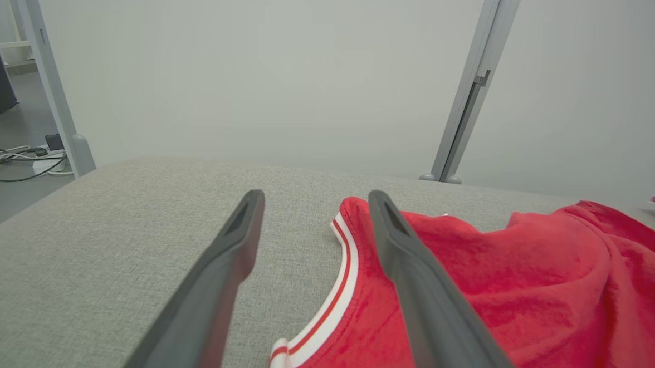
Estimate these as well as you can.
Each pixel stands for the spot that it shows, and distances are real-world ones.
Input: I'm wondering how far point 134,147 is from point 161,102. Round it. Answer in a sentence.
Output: The distance separating point 161,102 and point 134,147 is roughly 7 inches.
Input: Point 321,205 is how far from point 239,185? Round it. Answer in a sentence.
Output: The distance separating point 239,185 and point 321,205 is roughly 5 inches.
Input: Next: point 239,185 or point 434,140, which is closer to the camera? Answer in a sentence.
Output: The nearer to the camera, of point 239,185 and point 434,140, is point 239,185.
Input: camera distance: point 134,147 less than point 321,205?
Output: no
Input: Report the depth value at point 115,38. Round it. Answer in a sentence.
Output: From the lens, point 115,38 is about 24 inches away.
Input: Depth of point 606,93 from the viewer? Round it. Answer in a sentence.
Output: Seen from the camera, point 606,93 lies at a depth of 23 inches.
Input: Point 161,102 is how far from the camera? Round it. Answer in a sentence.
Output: By my estimate, point 161,102 is 27 inches from the camera.
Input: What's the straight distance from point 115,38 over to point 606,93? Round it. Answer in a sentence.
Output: Measured in 3D, the distance from point 115,38 to point 606,93 is 45 inches.
